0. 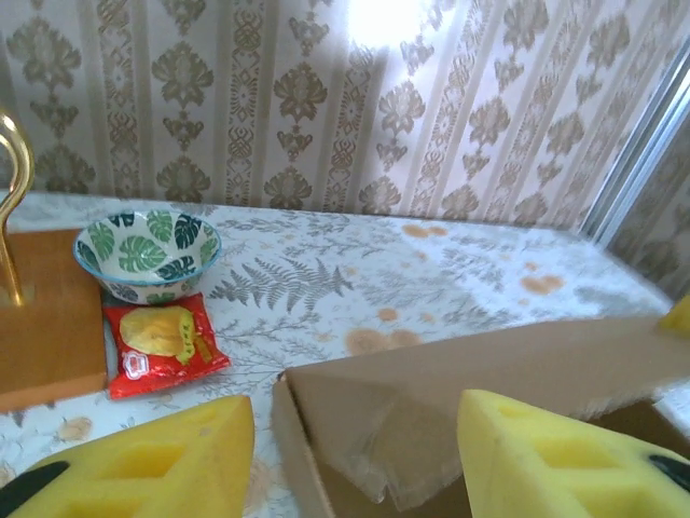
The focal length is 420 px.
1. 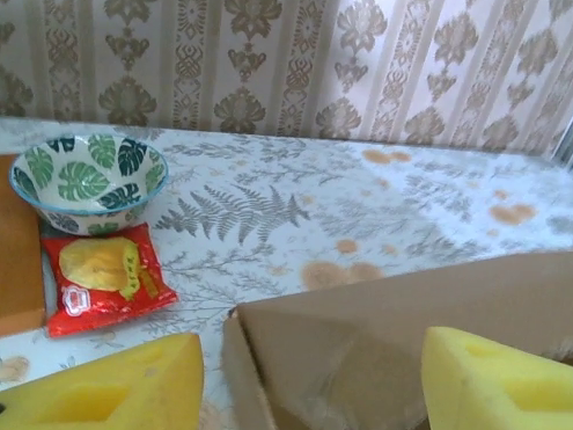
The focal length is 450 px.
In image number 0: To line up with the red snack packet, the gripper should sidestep left.
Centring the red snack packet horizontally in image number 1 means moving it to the right.
